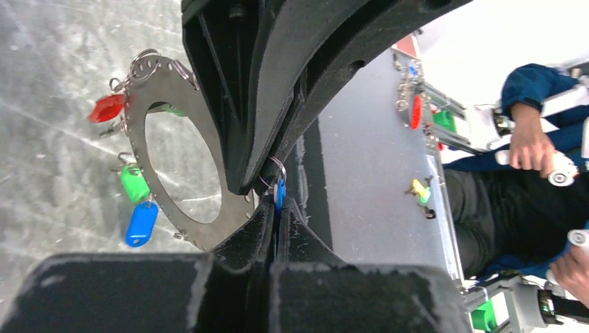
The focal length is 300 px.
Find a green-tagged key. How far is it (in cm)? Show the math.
Position in the image: (133, 183)
Edge pixels: (123, 165), (143, 200)
Size in the image = √((143 - 123)² + (200 - 165)²) = 40 px
Physical size ≈ 3.9 cm
Depth = focal length × physical size / size in the image = 300 × 3.9 / 40 = 29.2 cm
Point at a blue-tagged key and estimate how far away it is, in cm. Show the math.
Position in the image: (144, 218)
Edge pixels: (134, 246), (149, 202)
Size in the image = √((149 - 134)² + (246 - 202)²) = 46 px
Physical size ≈ 4.3 cm
Depth = focal length × physical size / size in the image = 300 × 4.3 / 46 = 28.0 cm
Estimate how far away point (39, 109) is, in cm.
26.3
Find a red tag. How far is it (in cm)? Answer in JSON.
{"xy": [418, 105], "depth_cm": 77.1}
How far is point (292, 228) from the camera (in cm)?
10.0
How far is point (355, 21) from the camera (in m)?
0.084
